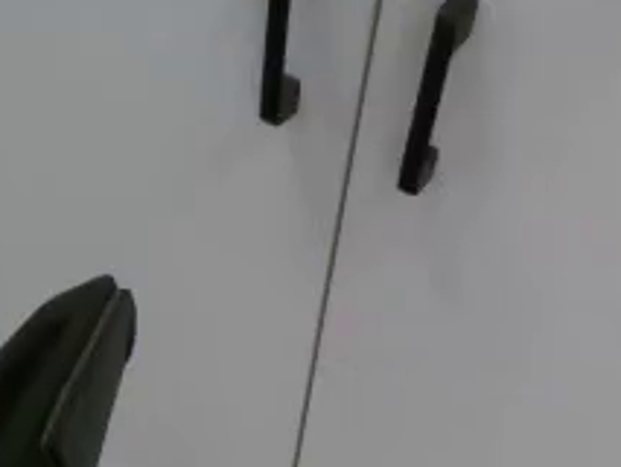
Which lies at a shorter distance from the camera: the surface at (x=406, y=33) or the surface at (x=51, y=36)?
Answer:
the surface at (x=406, y=33)
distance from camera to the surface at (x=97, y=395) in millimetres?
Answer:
approximately 115mm
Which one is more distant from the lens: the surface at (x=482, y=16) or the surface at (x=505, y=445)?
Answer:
the surface at (x=505, y=445)
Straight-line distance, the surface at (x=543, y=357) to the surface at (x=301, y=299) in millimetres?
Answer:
approximately 164mm
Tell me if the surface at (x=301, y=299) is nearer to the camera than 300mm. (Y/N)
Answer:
N
